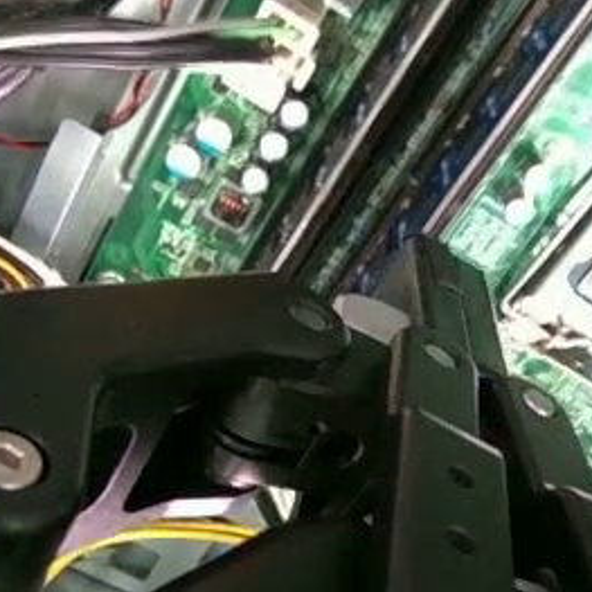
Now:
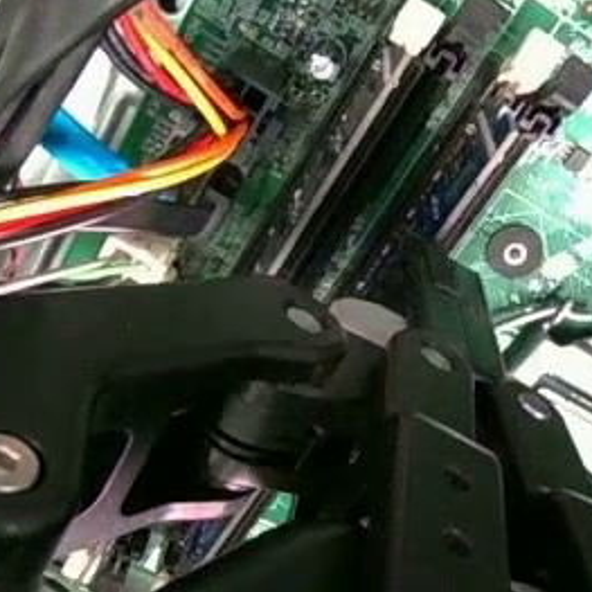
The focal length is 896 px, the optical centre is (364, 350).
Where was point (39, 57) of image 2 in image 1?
out of view
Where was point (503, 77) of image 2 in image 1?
out of view
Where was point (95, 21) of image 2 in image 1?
out of view
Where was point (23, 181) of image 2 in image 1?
out of view
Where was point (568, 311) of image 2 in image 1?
out of view
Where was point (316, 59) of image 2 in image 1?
out of view
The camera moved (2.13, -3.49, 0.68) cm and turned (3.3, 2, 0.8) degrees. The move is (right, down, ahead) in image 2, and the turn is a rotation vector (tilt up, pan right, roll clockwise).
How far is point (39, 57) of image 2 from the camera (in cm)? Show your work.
In image 1: out of view, so can't triangulate
Estimated depth ≈ 10.7 cm
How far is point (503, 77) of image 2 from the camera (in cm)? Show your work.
In image 1: out of view, so can't triangulate
Estimated depth ≈ 15.6 cm
